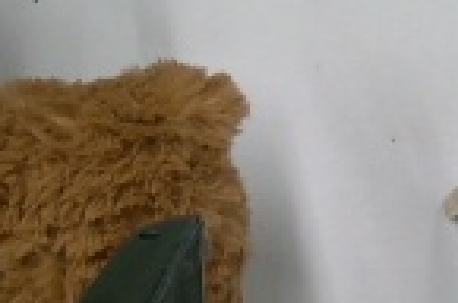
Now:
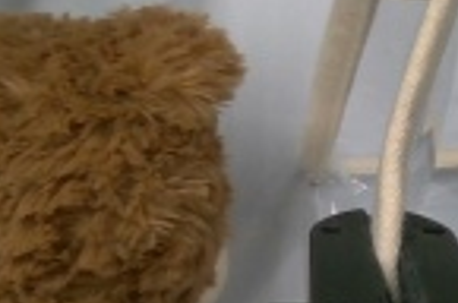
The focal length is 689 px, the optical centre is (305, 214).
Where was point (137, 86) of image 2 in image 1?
[171, 113]
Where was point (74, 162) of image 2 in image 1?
[130, 172]
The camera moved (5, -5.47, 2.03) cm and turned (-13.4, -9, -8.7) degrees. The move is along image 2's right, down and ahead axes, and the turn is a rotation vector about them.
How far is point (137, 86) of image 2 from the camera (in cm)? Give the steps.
Match in image 1: (171, 113)
Lens distortion: small
Corrected for the turn = (171, 113) rotated by (13.4, 9, 8.7) degrees = (306, -69)
Shift in x = 306 - 137 = 169 px
Pixels from centre = 306 - 305 = 1 px
Depth = (focal length * move right - pixels from centre * move ahead) / shift = (689 * 5 - 1 * 2.03) / 169 = (3445 - 2.03) / 169 = 3442.97 / 169 = 20.4 cm
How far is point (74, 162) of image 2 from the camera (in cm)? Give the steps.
Match in image 1: (130, 172)
Lens distortion: small
Corrected for the turn = (130, 172) rotated by (13.4, 9, 8.7) degrees = (257, -10)
Shift in x = 257 - 74 = 183 px
Pixels from centre = 257 - 305 = -48 px
Depth = (focal length * move right - pixels from centre * move ahead) / shift = (689 * 5 - (-48) * 2.03) / 183 = (3445 - (-97.44)) / 183 = 3542.44 / 183 = 19.4 cm
